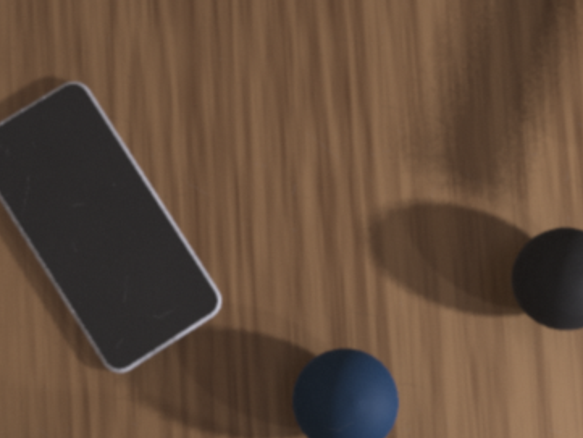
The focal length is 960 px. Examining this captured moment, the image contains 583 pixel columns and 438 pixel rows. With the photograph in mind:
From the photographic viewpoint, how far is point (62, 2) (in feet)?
1.819

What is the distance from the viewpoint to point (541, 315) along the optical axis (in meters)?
0.526

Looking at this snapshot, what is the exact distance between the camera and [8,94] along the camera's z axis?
54.3 centimetres

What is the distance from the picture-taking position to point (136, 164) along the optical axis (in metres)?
0.539

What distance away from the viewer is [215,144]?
55.4 centimetres
